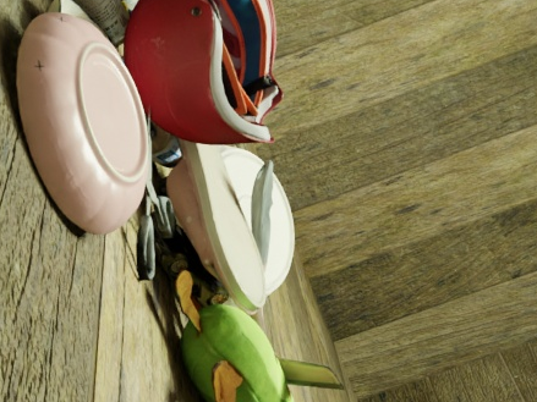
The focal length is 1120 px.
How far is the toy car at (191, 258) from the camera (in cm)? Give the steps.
Opposite edges: (171, 211), (203, 303)
Actual size parallel to the image plane: about 10.7 cm
Size in pixels = sqrt((203 - 171)^2 + (303 - 211)^2) = 97 px
Depth = focal length * actual size / size in pixels = 1120 * 10.7 / 97 = 123.5 cm
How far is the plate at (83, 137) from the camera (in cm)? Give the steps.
Opposite edges: (47, 12), (118, 228)
Actual size parallel to the image plane: about 19.1 cm
Size in pixels = sqrt((118 - 47)^2 + (228 - 12)^2) = 227 px
Depth = focal length * actual size / size in pixels = 1120 * 19.1 / 227 = 94.2 cm
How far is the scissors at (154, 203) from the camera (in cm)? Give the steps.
Opposite edges: (151, 122), (140, 279)
Actual size parallel to the image plane: about 15.6 cm
Size in pixels = sqrt((151 - 140)^2 + (279 - 122)^2) = 157 px
Depth = focal length * actual size / size in pixels = 1120 * 15.6 / 157 = 111.3 cm
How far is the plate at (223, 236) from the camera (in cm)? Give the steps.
Opposite edges: (186, 141), (257, 310)
Actual size parallel to the image plane: about 22.6 cm
Size in pixels = sqrt((257 - 186)^2 + (310 - 141)^2) = 183 px
Depth = focal length * actual size / size in pixels = 1120 * 22.6 / 183 = 138.3 cm
